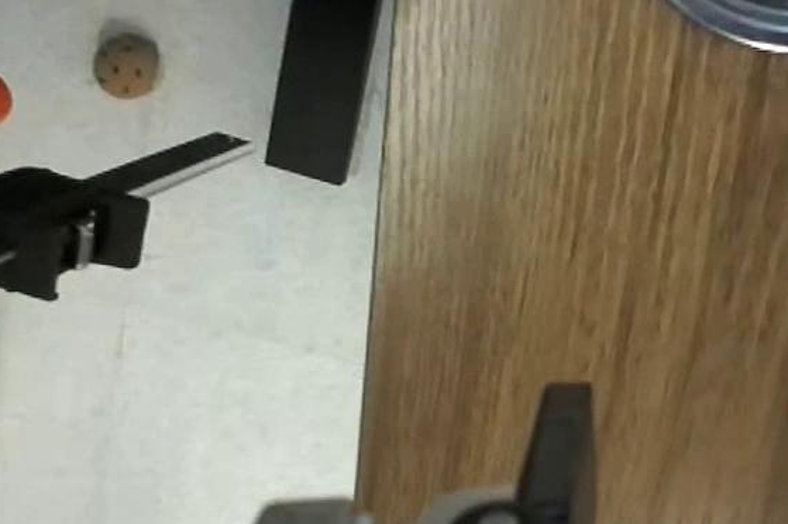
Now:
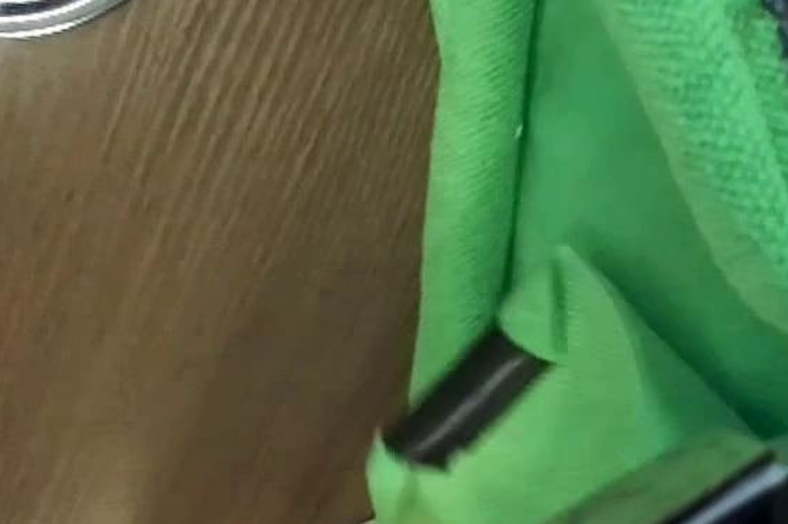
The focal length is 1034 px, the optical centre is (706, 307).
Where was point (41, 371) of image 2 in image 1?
out of view
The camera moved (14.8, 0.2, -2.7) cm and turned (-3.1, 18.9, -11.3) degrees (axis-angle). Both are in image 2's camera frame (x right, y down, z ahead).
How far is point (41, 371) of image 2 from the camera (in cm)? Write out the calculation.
Match in image 1: out of view, so can't triangulate
Depth ≈ 30.9 cm
